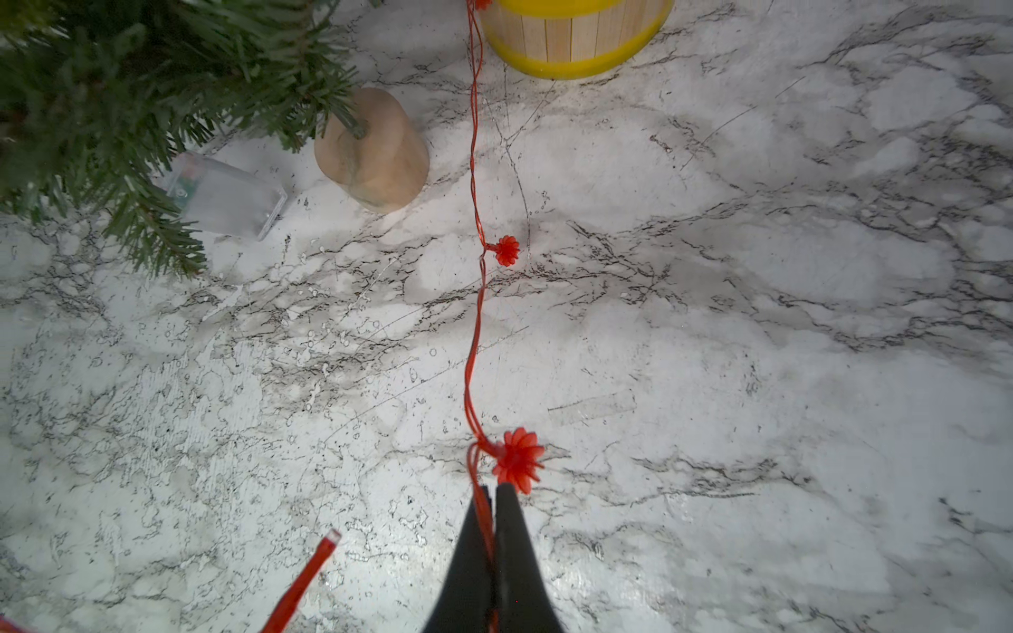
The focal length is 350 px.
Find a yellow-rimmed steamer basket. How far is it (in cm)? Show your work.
Pixel: (554, 38)
Edge pixels: (486, 39), (650, 39)
Size in pixels = 650 - 486 = 164 px
Real size: about 12.9 cm
Depth = focal length * real size / size in pixels = 350 * 12.9 / 164 = 27.5 cm
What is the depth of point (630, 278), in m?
0.253
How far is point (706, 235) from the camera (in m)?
0.248
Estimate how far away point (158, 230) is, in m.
0.169
